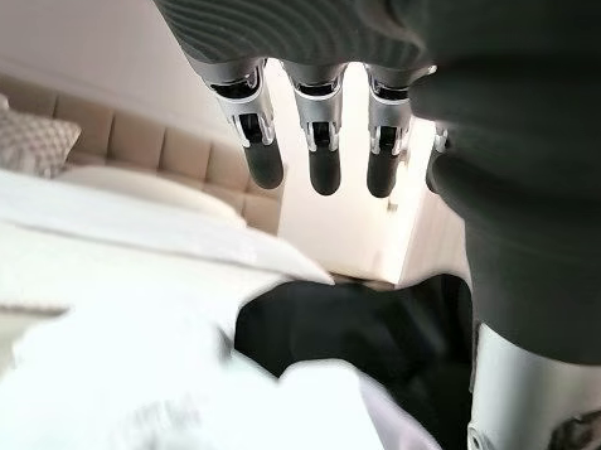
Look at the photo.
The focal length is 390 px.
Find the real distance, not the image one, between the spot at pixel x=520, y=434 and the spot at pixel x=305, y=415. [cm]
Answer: 10.0cm
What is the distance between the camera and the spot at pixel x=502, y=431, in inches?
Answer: 2.5in
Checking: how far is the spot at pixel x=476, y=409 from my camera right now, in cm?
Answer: 6.9cm
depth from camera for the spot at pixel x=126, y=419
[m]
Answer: 0.168m
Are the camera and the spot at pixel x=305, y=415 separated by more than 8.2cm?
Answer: yes
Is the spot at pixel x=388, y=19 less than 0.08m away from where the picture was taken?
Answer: yes
